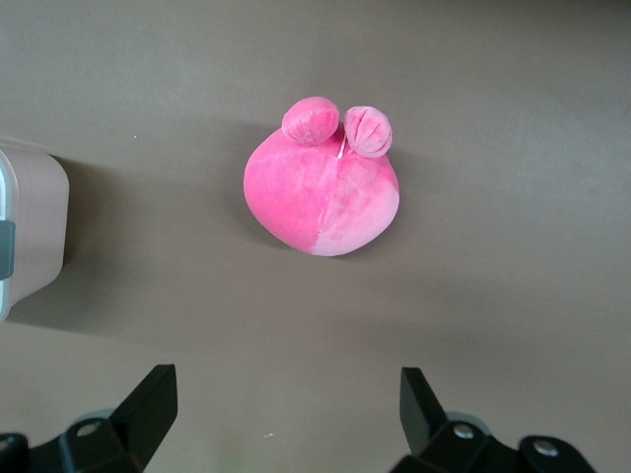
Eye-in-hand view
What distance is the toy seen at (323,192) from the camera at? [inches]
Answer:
15.7 inches
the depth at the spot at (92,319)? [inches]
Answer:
22.4 inches
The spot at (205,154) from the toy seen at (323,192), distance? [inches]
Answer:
8.6 inches
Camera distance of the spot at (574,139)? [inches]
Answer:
20.6 inches
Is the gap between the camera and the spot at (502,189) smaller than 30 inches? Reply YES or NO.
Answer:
YES
